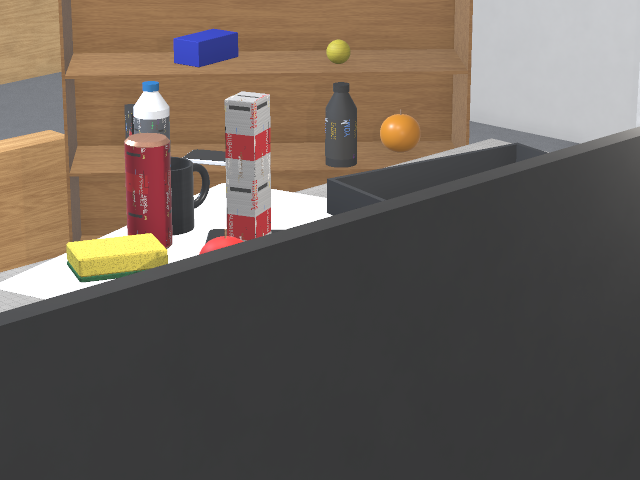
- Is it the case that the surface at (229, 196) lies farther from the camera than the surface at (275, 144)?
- no
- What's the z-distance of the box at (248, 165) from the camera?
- about 194 cm
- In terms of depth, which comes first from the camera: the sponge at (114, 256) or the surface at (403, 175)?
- the sponge at (114, 256)
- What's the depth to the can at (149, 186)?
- about 201 cm
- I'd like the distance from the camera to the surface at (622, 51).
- about 521 cm
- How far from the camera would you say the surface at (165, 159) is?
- about 201 cm
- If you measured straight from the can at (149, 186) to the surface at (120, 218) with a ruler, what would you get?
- about 134 cm
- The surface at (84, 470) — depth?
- about 116 cm
